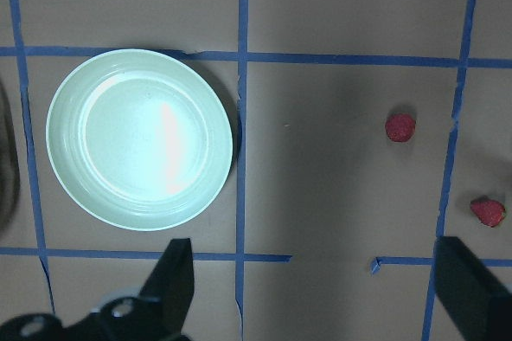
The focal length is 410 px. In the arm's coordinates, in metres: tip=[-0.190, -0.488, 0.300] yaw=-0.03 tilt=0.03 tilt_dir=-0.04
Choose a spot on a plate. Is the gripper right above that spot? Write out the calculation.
Plate: at (139, 139)
Going straight down, the gripper lands at: (293, 131)
Error right in the image ≈ -0.169 m
Error up in the image ≈ -0.005 m
Image right, in the arm's axes = (cos(yaw), sin(yaw)) = (cos(-0.03), sin(-0.03)) = (1.000, -0.030)
Image up, in the arm's axes = (-sin(yaw), cos(yaw)) = (0.030, 1.000)
Move = error right * image right + error up * image up = -0.169 * (1.000, -0.030) + (-0.005) * (0.030, 1.000) = (-0.169, 0.000) m
New position = tip + move = (-0.190, -0.488) + (-0.169, 0.000) = (-0.359, -0.488) m
Distance to move = sqrt((-0.169)^2 + 0.000^2) = 0.169 m
Lined up (within 0.02 m)? 0.169 >= 0.02, so no
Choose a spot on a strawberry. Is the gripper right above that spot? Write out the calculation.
Strawberry: at (489, 209)
Going straight down, the gripper lands at: (293, 131)
Error right in the image ≈ 0.218 m
Error up in the image ≈ -0.092 m
Image right, in the arm's axes = (cos(yaw), sin(yaw)) = (cos(-0.03), sin(-0.03)) = (1.000, -0.030)
Image up, in the arm's axes = (-sin(yaw), cos(yaw)) = (0.030, 1.000)
Move = error right * image right + error up * image up = 0.218 * (1.000, -0.030) + (-0.092) * (0.030, 1.000) = (0.215, -0.099) m
New position = tip + move = (-0.190, -0.488) + (0.215, -0.099) = (0.025, -0.587) m
Distance to move = sqrt(0.215^2 + (-0.099)^2) = 0.237 m
Lined up (within 0.02 m)? 0.237 >= 0.02, so no
